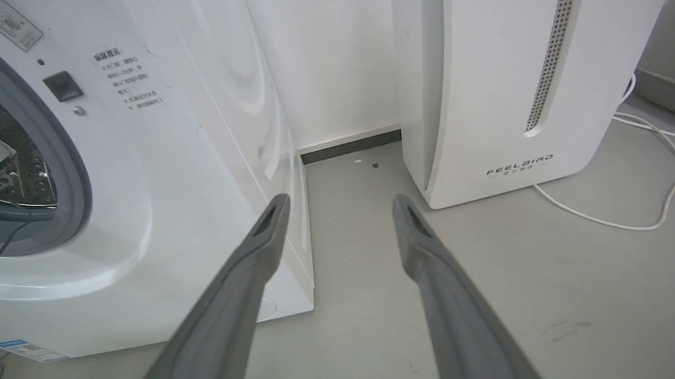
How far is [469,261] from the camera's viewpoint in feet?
1.698

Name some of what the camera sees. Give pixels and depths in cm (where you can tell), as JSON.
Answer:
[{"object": "white cable", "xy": [606, 223]}, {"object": "white FEELBIRD appliance", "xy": [501, 78], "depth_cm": 40.1}]

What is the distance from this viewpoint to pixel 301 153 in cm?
87.8

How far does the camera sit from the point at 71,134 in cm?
23.5

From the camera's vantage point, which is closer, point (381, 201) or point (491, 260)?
point (491, 260)

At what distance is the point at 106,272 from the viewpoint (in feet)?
1.159

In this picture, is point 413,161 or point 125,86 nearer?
point 125,86

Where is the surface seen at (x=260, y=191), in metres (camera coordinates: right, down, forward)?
(-0.101, 0.006, 0.343)

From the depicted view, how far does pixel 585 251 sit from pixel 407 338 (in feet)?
1.244

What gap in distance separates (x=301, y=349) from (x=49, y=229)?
40.8 cm

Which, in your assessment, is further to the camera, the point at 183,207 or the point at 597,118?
the point at 597,118

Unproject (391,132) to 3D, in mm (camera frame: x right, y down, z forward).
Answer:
(178, -179, 853)

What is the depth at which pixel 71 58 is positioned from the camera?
0.180 metres

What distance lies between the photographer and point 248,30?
0.536m

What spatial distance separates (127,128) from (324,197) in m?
0.568

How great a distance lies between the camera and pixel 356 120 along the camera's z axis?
824 millimetres

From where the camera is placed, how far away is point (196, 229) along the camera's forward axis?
30.5cm

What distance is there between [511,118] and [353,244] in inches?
15.96
